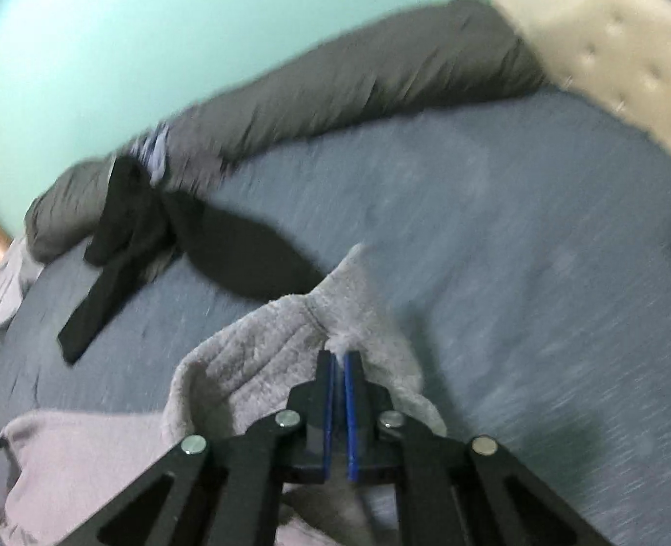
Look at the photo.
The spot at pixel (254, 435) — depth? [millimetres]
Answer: I'd say 71 millimetres.
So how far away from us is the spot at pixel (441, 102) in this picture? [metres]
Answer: That's 0.567 metres.
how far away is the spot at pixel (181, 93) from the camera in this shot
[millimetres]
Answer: Its depth is about 772 millimetres.
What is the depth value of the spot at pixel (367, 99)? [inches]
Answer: Maybe 22.6 inches.
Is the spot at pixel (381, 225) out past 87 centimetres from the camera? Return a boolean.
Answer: False
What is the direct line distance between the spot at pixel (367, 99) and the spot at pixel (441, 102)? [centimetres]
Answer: Estimated: 16.9 centimetres.
